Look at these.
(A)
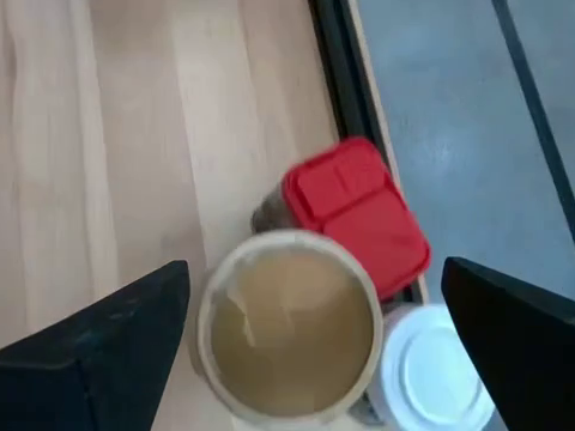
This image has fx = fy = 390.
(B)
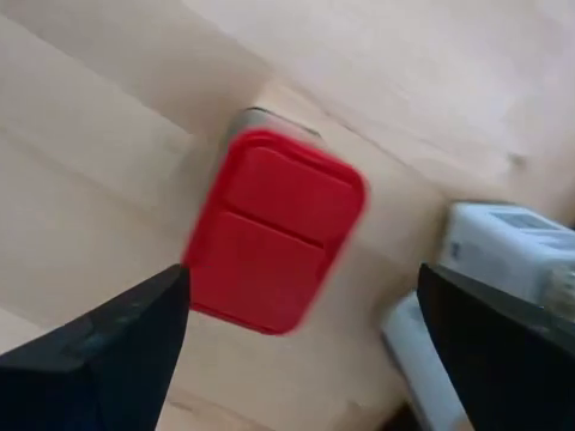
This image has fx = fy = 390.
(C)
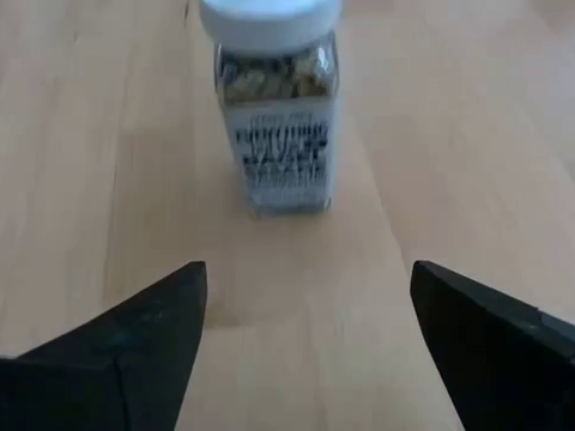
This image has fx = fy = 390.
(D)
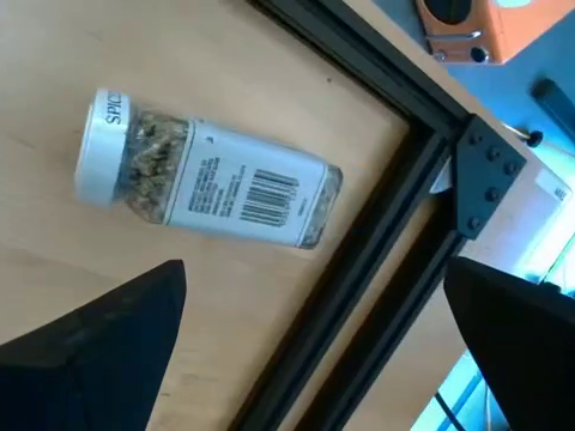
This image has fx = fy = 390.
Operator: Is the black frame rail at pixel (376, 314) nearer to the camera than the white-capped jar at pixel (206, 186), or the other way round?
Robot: Going with the white-capped jar.
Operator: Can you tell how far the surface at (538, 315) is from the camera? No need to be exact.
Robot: I'd say 8 cm.
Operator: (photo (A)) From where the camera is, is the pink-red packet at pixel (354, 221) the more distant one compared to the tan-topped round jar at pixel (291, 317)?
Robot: Yes
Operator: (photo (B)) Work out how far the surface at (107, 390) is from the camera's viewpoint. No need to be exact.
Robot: 6 cm from the camera.
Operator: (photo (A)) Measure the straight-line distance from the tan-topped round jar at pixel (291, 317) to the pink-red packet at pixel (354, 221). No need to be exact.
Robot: Estimated: 6 cm.
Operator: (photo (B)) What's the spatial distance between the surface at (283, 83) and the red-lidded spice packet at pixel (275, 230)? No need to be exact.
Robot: About 9 cm apart.
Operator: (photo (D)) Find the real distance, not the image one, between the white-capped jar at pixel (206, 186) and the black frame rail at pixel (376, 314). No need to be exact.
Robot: Roughly 17 cm in a straight line.
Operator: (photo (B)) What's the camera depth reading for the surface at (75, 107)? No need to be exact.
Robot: Somewhere near 18 cm.
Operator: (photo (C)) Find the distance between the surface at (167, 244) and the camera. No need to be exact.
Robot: It's roughly 20 cm from the lens.
